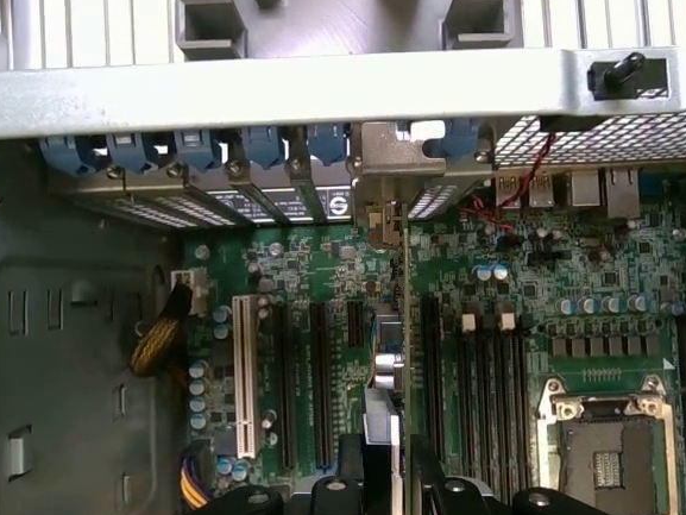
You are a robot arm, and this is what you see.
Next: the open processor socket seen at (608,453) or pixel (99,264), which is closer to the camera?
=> Should be pixel (99,264).
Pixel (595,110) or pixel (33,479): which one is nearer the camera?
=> That would be pixel (595,110).
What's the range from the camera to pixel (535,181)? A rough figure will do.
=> Maybe 10 in.
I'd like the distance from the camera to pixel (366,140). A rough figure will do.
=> Roughly 6 in from the viewpoint.
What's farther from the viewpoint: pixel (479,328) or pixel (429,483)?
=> Pixel (479,328).
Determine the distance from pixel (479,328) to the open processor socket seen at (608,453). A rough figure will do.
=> Around 4 in, point to point.
